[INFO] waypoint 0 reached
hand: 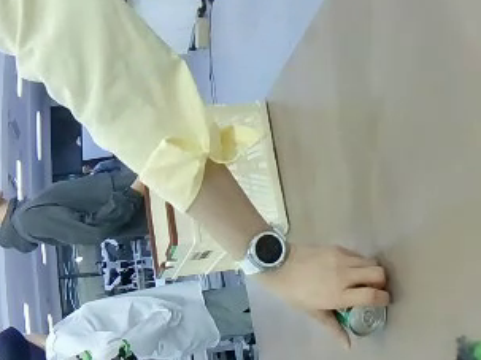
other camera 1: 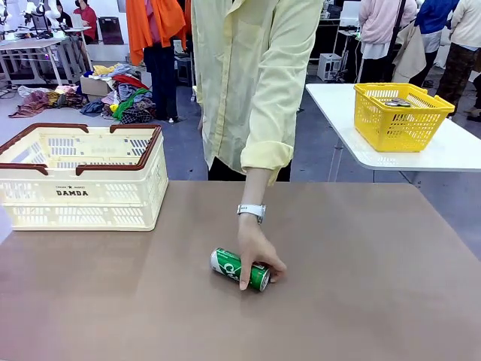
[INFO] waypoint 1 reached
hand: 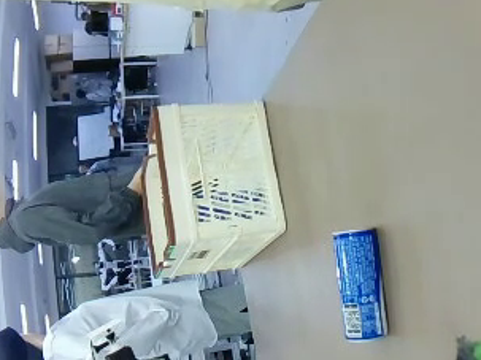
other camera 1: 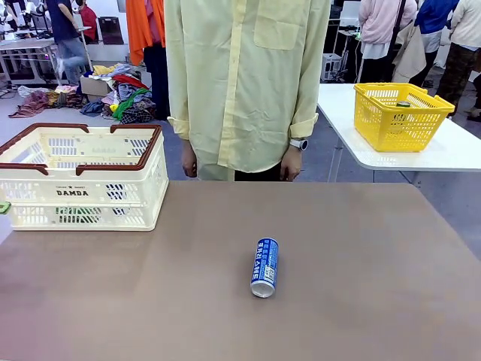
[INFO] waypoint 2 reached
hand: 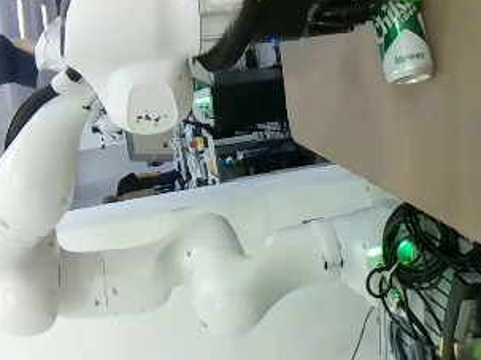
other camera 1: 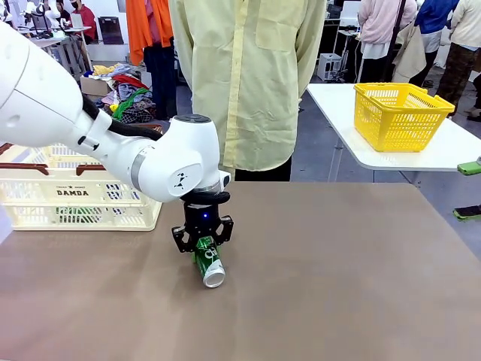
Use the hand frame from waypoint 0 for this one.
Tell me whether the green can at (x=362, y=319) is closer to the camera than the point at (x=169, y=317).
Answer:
Yep
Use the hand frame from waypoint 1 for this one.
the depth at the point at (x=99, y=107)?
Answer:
5.00 meters
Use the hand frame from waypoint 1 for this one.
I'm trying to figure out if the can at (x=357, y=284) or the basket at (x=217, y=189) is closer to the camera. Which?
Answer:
The can
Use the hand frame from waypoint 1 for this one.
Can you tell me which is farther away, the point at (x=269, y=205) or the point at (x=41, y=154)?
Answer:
The point at (x=41, y=154)
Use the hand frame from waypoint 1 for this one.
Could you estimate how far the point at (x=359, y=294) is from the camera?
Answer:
0.64 meters
